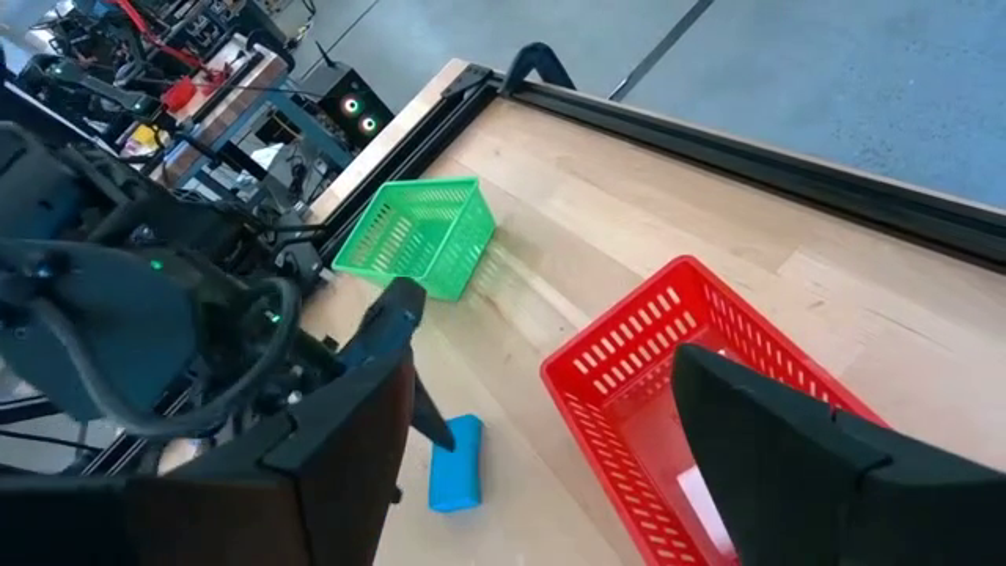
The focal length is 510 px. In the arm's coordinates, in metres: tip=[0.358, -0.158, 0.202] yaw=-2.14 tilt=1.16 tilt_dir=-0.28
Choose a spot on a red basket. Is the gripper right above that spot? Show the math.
Red basket: at (605, 376)
Where the gripper would land: (767, 563)
Offset right in the picture ~ -0.059 m
Offset up in the picture ~ 0.109 m
Picture right, in the arm's axes = (cos(yaw), sin(yaw)) = (cos(-2.14), sin(-2.14)) = (-0.539, -0.842)
Picture up, in the arm's axes = (-sin(yaw), cos(yaw)) = (0.842, -0.539)
Move = offset right * picture right + offset up * picture up = -0.059 * (-0.539, -0.842) + 0.109 * (0.842, -0.539) = (0.124, -0.009) m
New position = tip + move = (0.358, -0.158) + (0.124, -0.009) = (0.482, -0.167) m
Distance to move = sqrt(0.124**2 + (-0.009)**2) = 0.124 m
Lined up (within 0.02 m)? 0.124 >= 0.02, so no
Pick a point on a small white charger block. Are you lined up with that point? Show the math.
Small white charger block: at (686, 480)
Where the gripper would land: (767, 563)
Offset right in the picture ~ -0.023 m
Offset up in the picture ~ 0.035 m
Picture right, in the arm's axes = (cos(yaw), sin(yaw)) = (cos(-2.14), sin(-2.14)) = (-0.539, -0.842)
Picture up, in the arm's axes = (-sin(yaw), cos(yaw)) = (0.842, -0.539)
Move = offset right * picture right + offset up * picture up = -0.023 * (-0.539, -0.842) + 0.035 * (0.842, -0.539) = (0.042, 0.001) m
New position = tip + move = (0.358, -0.158) + (0.042, 0.001) = (0.400, -0.157) m
Distance to move = sqrt(0.042**2 + 0.001**2) = 0.042 m
Lined up (within 0.02 m)? 0.042 >= 0.02, so no
